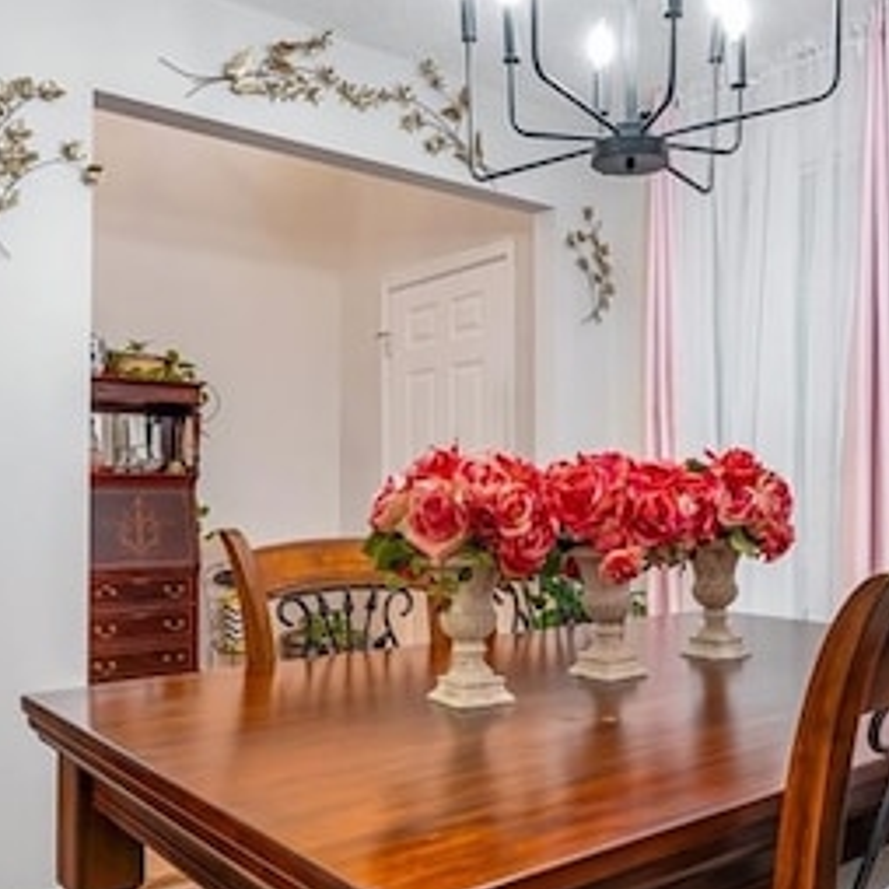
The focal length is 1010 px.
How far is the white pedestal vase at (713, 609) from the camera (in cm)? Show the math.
Edges: (716, 542), (716, 663)
Actual size ≈ 22.5 cm
Apparent size = 663 - 542 = 121 px
Depth = focal length * actual size / apparent size = 1010 * 22.5 / 121 = 187.8 cm
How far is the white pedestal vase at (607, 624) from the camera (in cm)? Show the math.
Edges: (594, 551), (590, 683)
Actual size ≈ 22.1 cm
Apparent size = sqrt((594 - 590)^2 + (683 - 551)^2) = 132 px
Depth = focal length * actual size / apparent size = 1010 * 22.1 / 132 = 169.1 cm
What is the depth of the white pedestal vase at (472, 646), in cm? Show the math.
Edges: (473, 567), (493, 709)
Actual size ≈ 21.0 cm
Apparent size = sqrt((493 - 473)^2 + (709 - 567)^2) = 143 px
Depth = focal length * actual size / apparent size = 1010 * 21.0 / 143 = 148.3 cm
